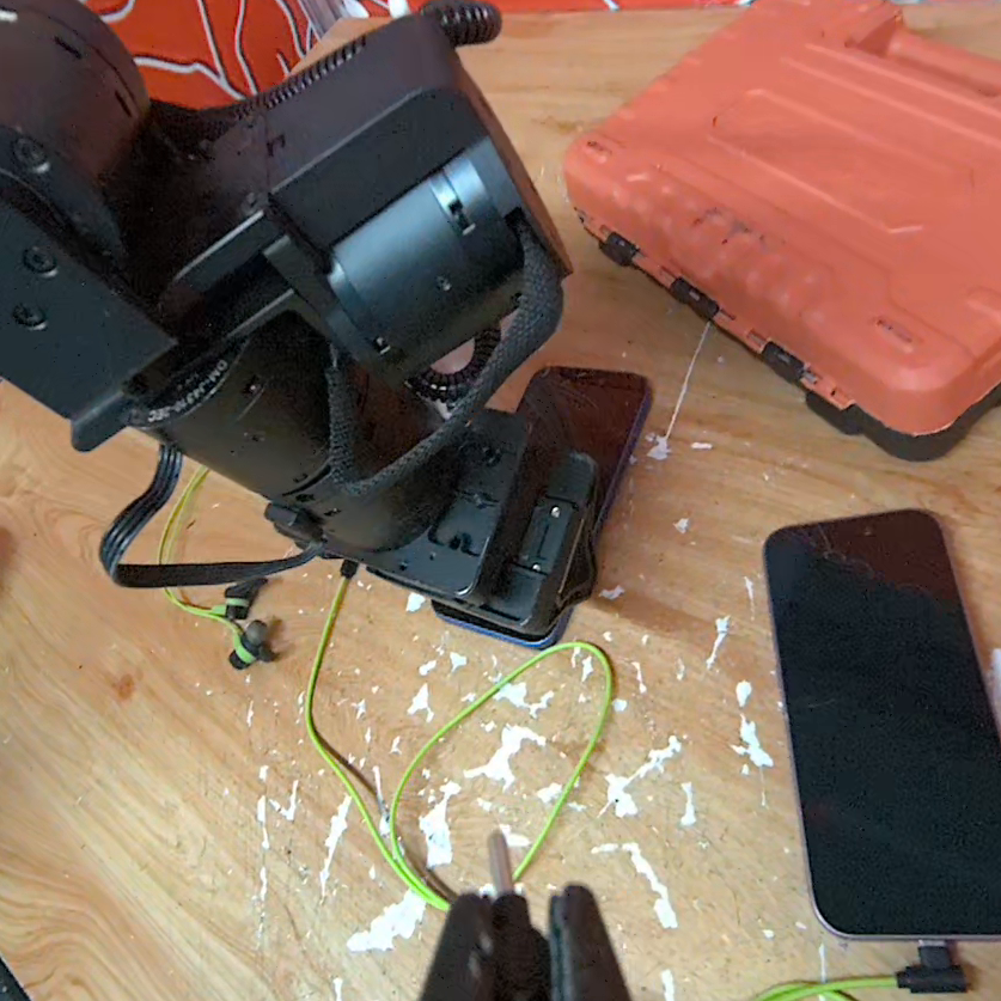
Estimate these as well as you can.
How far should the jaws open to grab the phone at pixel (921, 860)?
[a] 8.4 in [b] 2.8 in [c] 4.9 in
[b] 2.8 in
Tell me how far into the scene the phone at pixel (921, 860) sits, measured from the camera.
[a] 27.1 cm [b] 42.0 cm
[a] 27.1 cm
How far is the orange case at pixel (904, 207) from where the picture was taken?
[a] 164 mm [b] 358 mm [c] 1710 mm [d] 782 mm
[b] 358 mm
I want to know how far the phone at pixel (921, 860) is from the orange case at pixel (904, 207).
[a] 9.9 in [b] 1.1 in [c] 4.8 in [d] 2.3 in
[a] 9.9 in
